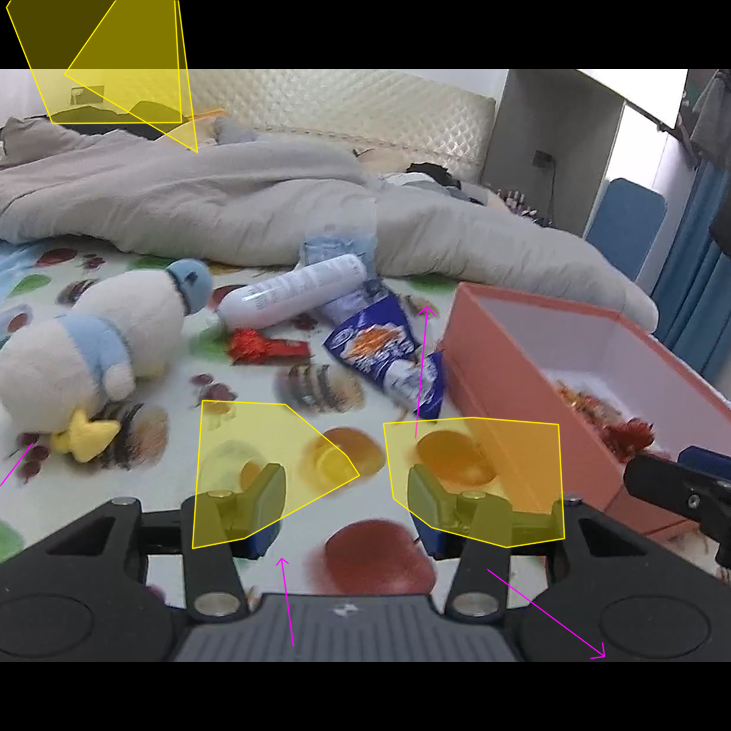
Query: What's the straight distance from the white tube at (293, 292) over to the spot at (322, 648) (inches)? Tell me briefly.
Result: approx 20.5 inches
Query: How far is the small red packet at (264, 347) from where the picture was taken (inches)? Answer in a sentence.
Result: I'd estimate 19.9 inches.
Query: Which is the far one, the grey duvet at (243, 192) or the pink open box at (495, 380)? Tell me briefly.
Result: the grey duvet
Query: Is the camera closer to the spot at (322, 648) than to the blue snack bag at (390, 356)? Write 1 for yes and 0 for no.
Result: 1
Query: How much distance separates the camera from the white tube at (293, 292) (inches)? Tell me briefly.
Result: Close to 21.5 inches.
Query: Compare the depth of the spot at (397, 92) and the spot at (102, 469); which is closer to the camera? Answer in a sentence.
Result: It looks like the spot at (102, 469) is nearer.
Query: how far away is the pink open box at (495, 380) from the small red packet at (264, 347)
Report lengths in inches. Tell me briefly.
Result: Around 10.4 inches, point to point.
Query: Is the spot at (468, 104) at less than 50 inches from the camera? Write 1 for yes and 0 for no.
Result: 0
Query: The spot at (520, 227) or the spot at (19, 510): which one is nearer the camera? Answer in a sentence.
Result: That's the spot at (19, 510).
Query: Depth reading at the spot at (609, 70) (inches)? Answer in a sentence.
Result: I'd estimate 53.2 inches.
